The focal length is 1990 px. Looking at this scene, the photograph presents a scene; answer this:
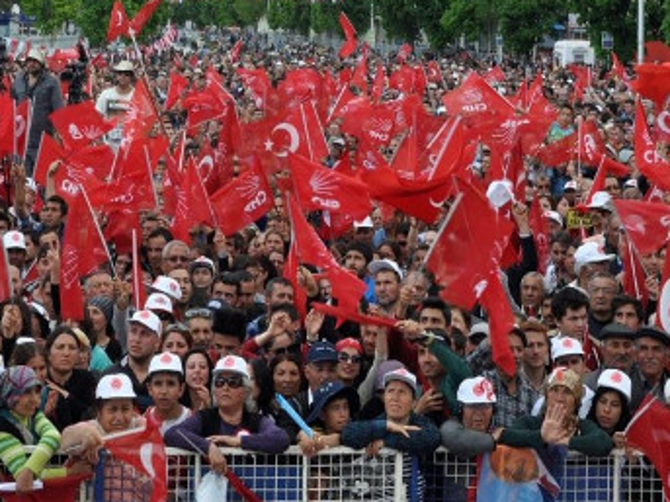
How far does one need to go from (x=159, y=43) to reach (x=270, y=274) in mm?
66982

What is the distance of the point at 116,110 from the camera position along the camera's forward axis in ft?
64.4

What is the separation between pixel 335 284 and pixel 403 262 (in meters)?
3.69

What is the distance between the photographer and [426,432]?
323 inches

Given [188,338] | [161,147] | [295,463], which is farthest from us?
[161,147]

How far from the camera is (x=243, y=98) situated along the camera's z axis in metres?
38.5

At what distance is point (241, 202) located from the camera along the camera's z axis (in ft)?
49.5

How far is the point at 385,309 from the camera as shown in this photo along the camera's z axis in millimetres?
11361

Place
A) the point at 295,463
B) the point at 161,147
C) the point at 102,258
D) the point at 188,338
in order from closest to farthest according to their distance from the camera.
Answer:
the point at 295,463 < the point at 188,338 < the point at 102,258 < the point at 161,147

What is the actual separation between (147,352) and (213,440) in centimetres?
170

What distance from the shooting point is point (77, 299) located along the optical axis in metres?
11.7

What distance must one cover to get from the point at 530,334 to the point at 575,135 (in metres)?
12.6

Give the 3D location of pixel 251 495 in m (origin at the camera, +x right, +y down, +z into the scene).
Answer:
(-0.34, 0.99, 8.11)

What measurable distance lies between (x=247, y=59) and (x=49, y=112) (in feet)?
163

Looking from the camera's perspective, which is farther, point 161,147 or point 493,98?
point 493,98

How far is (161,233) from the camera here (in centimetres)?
1425

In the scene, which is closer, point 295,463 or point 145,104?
point 295,463

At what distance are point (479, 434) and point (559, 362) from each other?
1.16 m

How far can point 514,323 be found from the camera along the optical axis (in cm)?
973

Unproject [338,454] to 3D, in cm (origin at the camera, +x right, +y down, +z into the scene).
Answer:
(2, 84, 821)

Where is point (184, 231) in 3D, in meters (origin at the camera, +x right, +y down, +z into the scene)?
(-1.11, -0.14, 14.60)

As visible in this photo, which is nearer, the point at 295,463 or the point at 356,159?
the point at 295,463

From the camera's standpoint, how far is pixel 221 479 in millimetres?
8072
